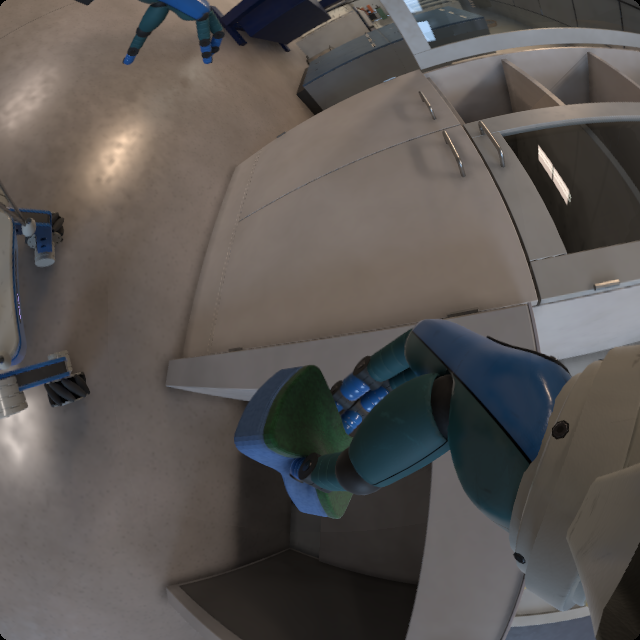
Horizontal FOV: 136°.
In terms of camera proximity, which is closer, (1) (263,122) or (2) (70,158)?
(2) (70,158)

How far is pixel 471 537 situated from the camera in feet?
0.702

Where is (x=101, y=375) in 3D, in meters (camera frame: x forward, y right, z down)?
(0.565, -0.603, 0.153)

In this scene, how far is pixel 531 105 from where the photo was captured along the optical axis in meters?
0.482

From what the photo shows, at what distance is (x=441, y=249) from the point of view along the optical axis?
412mm

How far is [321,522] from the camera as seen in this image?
35.67 inches

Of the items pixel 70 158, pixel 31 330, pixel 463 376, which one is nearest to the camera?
pixel 463 376

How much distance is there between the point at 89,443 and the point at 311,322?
688 mm

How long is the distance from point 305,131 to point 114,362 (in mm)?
1013

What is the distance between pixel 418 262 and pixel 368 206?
191mm

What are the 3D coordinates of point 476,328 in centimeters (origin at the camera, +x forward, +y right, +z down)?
(30.0, 19.6, 1.1)

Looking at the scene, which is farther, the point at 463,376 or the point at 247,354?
the point at 247,354

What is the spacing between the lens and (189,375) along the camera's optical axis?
2.116 ft

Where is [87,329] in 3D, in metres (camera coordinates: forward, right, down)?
(0.550, -0.639, 0.026)

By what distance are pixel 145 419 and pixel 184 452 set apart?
0.175 metres

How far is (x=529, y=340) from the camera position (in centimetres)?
25.5

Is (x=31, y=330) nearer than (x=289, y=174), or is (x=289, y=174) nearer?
(x=31, y=330)

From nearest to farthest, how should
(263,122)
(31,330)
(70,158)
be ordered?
(31,330) → (70,158) → (263,122)

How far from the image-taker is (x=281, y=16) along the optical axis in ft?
3.699

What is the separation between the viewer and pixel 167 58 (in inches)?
29.46

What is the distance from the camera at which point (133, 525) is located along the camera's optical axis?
0.500 meters

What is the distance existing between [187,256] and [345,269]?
25.48 inches

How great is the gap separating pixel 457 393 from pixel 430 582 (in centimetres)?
36.6
